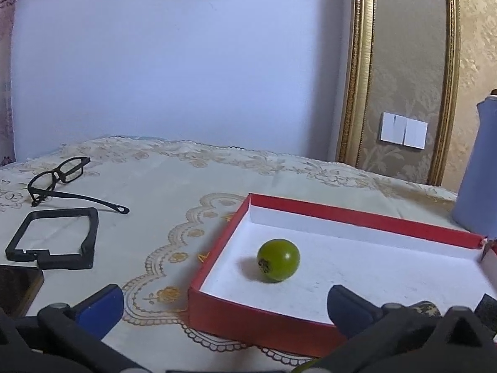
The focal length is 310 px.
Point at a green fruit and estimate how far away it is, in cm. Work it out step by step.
Pixel: (277, 257)
Opposite edges: (260, 269), (297, 248)
Size in pixels = √((297 - 260)² + (269 - 248)²) = 43 px
Actual size ≈ 3.5 cm
Depth = focal length · actual size / size in pixels = 310 · 3.5 / 43 = 25.2 cm
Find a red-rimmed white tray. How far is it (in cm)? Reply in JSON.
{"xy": [388, 259], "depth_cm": 29.1}
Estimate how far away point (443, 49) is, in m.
0.721
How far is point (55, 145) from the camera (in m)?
1.030
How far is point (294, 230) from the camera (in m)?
0.339
